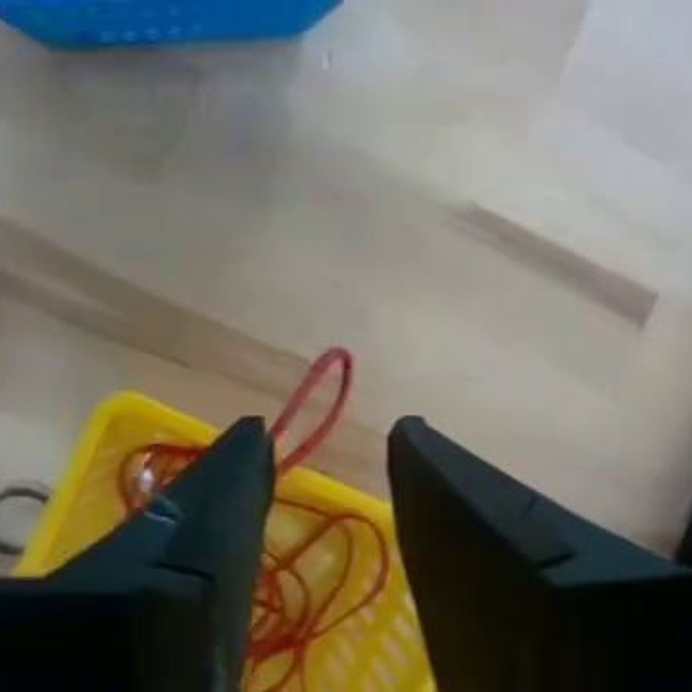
Mirror this picture across its horizontal midline: is the blue basket at 83,31 now left or right of centre? Answer: Left.
After a quarter turn to the right, which edge would the blue basket at 83,31 be closer to, the bottom or top? Answer: Top.
